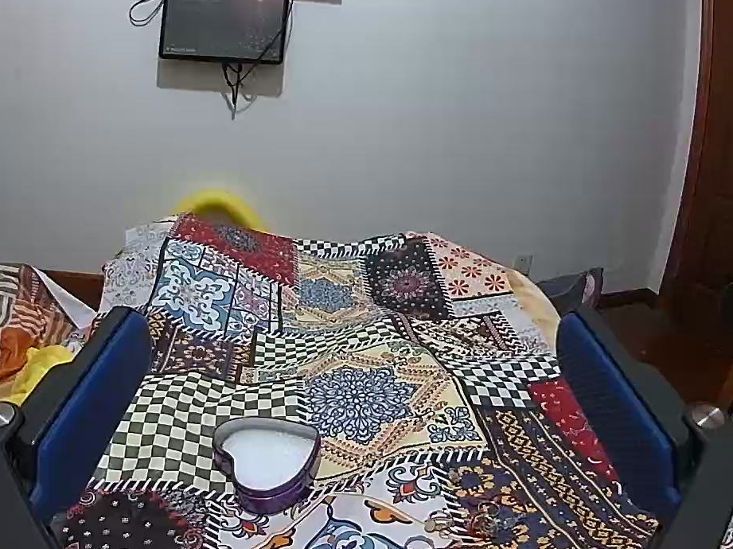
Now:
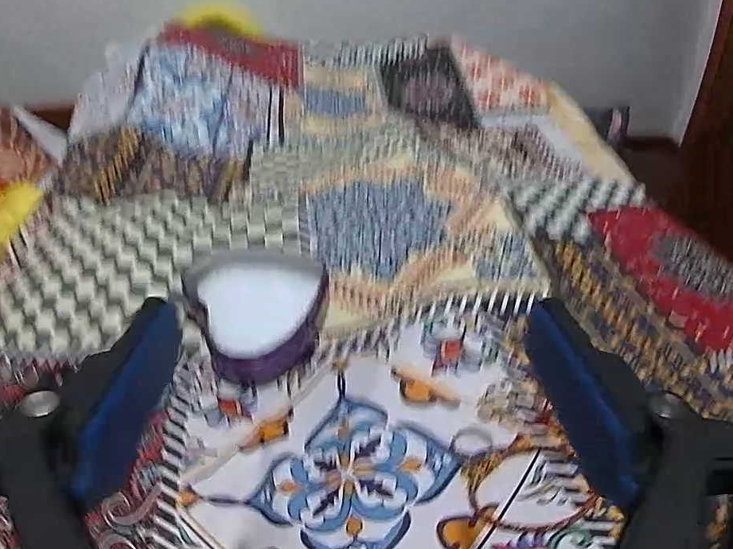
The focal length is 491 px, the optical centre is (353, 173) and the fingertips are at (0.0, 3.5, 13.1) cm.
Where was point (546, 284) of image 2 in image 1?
[484, 442]
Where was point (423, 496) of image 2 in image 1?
out of view
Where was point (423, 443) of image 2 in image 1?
[386, 545]
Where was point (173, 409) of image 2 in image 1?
[208, 525]
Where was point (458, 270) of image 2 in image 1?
[416, 435]
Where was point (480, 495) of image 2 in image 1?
out of view
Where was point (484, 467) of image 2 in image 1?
out of view
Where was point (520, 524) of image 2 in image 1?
out of view
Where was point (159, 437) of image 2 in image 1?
[200, 544]
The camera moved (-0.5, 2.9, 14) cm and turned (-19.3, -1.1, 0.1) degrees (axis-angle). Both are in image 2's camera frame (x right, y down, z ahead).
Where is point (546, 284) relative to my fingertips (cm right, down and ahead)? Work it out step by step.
Match in image 1: (484, 442)
Lens distortion: too large to triangulate
Depth ≈ 32.7 cm
Right of the camera ≈ 13.8 cm
Down from the camera ≈ 8.0 cm
Offset = (right, down, depth) − fingertips = (13.8, 8.0, 32.7) − (0.0, 3.5, 13.1) = (13.8, 4.5, 19.6) cm
Is that point where the fingertips would close? no
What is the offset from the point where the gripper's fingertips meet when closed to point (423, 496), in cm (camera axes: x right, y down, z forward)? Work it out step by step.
Match in image 1: out of view, so can't triangulate
Depth ≈ 18.6 cm
Right of the camera ≈ 3.1 cm
Down from the camera ≈ 14.7 cm
Offset = (right, down, depth) − fingertips = (3.1, 14.7, 18.6) − (0.0, 3.5, 13.1) = (3.1, 11.2, 5.5) cm
Is that point where the fingertips would close? no
